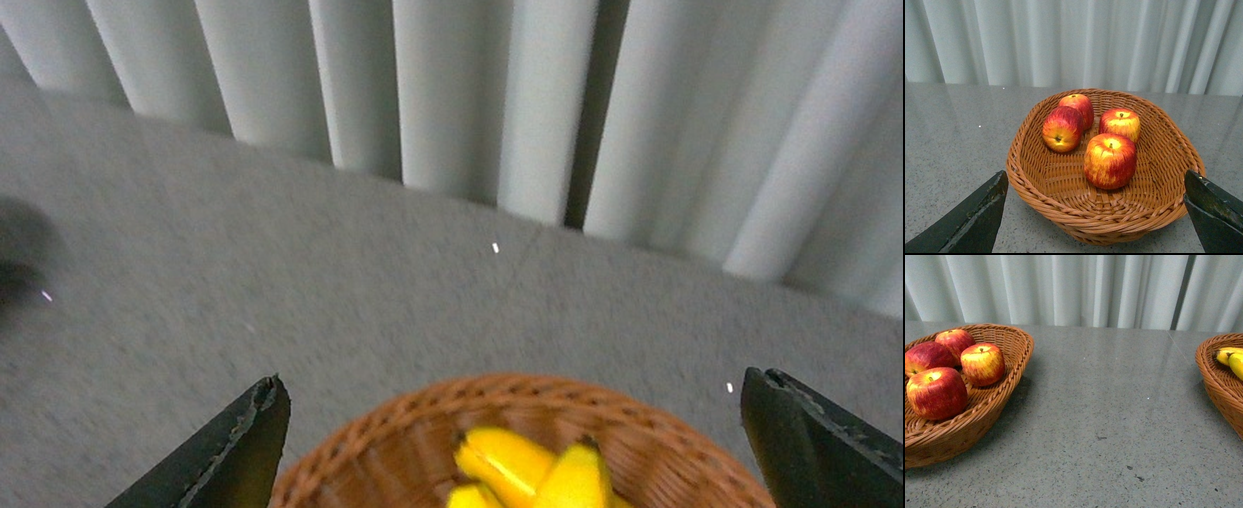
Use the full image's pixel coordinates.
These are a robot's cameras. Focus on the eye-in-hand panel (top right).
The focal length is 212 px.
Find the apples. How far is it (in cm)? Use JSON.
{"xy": [1110, 160], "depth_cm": 24.5}
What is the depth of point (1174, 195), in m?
0.239
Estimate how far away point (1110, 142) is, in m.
0.266
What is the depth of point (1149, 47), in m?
0.616
